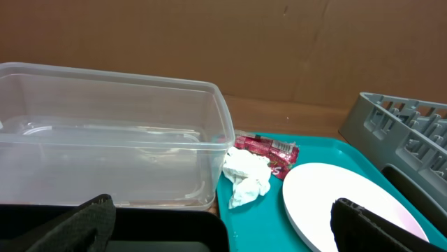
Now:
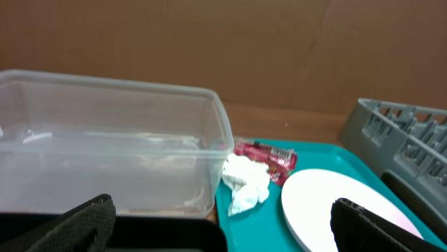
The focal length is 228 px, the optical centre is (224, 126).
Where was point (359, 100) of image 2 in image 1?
[361, 94]
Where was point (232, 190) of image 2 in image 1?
[233, 183]
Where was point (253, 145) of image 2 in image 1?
[254, 138]
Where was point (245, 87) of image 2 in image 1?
[246, 80]
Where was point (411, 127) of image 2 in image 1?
[414, 121]
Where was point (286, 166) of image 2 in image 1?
[287, 160]
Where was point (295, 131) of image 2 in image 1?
[296, 124]
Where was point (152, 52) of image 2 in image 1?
[152, 44]
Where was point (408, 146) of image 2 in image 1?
[410, 140]
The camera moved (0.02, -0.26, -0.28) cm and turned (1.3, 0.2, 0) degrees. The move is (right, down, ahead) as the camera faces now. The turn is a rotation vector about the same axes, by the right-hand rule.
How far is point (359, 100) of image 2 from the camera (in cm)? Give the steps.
Match in image 1: (361, 94)
Lens distortion: small
Without the rotation = (361, 94) rotated by (-1.3, -0.2, 0) degrees = (360, 99)
Shift in x = 360 - 359 = 1 px, too small to triangulate
Depth by eye ≈ 51.6 cm
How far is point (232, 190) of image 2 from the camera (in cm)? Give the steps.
Match in image 1: (233, 183)
Lens distortion: small
Without the rotation = (233, 183) rotated by (-1.3, -0.2, 0) degrees = (232, 189)
Shift in y = 189 - 190 = -1 px, too small to triangulate
Depth by eye ≈ 32.9 cm
